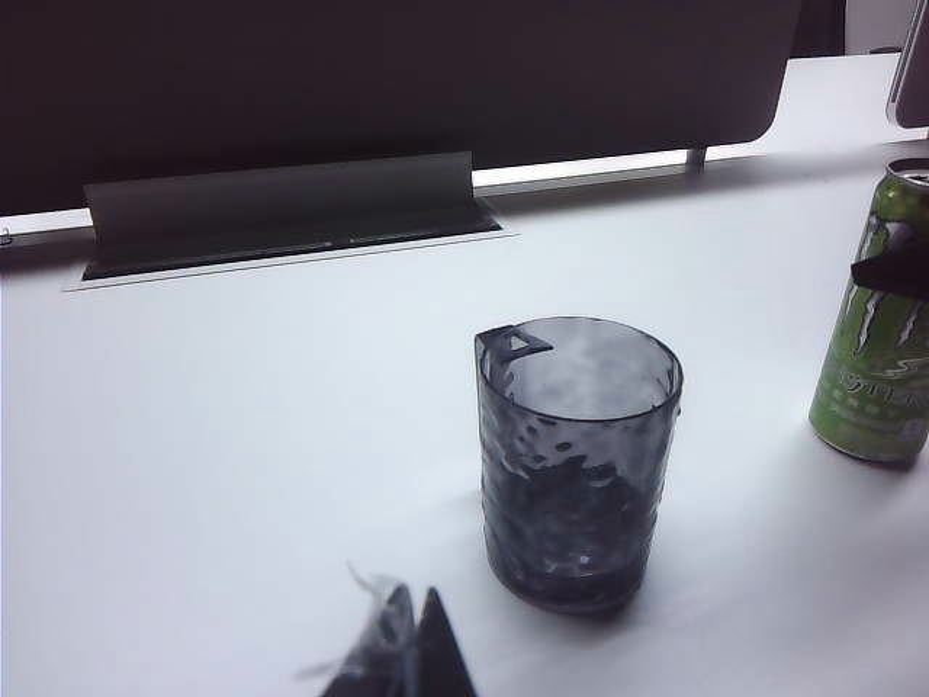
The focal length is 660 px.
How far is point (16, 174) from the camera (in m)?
0.593
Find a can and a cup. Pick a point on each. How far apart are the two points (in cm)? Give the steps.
Can: pixel (868, 410), depth ~ 33.2 cm
Cup: pixel (578, 392), depth ~ 29.5 cm
Gap in the image plane ~ 15.1 cm
Depth gap = 33.2 - 29.5 = 3.7 cm
Straight-line distance = sqrt(gap in the image plane**2 + depth gap**2) = sqrt(15.1**2 + 3.7**2) = 15.5 cm
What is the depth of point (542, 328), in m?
0.284
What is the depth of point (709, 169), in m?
0.824
